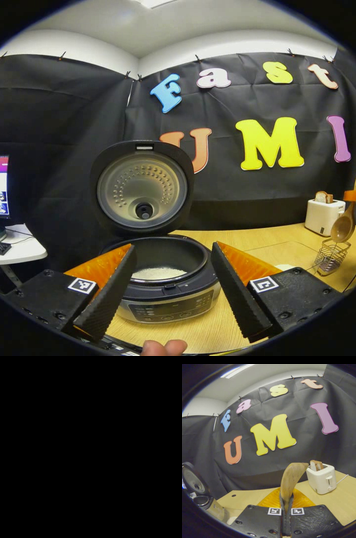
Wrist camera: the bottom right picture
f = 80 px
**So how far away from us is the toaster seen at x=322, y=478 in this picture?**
11.7 in.

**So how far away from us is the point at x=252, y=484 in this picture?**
28.6 in.

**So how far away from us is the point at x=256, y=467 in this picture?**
27.3 in.

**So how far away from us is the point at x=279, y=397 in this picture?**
24.5 in.

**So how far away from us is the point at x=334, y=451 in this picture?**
17.6 in.

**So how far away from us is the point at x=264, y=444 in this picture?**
26.4 in.

